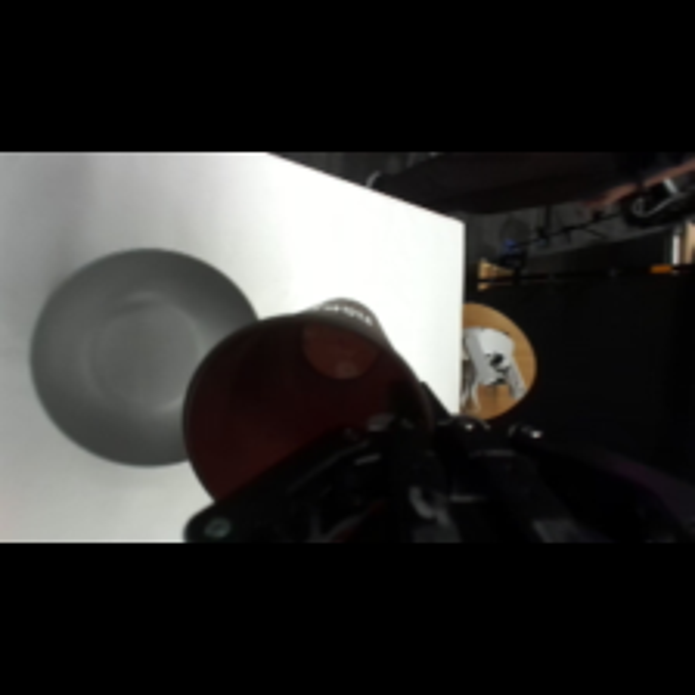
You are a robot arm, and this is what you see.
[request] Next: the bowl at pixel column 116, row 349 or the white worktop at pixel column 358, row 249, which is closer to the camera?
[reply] The bowl
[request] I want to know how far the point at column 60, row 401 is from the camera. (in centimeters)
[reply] 27.4 cm
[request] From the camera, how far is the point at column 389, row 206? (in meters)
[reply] 0.519 m
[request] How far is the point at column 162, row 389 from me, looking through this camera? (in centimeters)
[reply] 34.4 cm
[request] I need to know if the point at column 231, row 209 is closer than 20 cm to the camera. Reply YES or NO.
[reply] NO
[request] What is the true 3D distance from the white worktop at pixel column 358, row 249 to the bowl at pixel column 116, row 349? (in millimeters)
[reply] 299 mm
